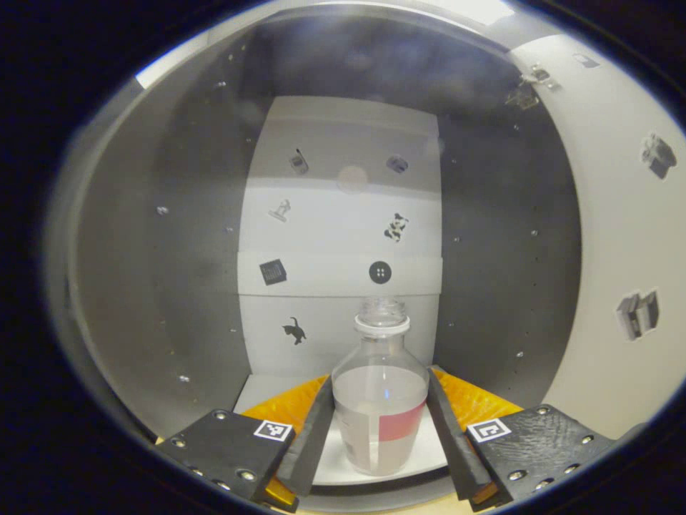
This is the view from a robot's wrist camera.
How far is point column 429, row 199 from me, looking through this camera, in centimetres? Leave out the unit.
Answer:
40.6
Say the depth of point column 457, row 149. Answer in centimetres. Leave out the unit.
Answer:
34.0
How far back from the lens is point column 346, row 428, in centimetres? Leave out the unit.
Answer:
10.6
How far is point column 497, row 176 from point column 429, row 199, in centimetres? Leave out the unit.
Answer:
16.8
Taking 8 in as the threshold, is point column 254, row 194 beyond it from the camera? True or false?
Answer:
true
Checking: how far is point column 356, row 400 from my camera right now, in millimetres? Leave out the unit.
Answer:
100
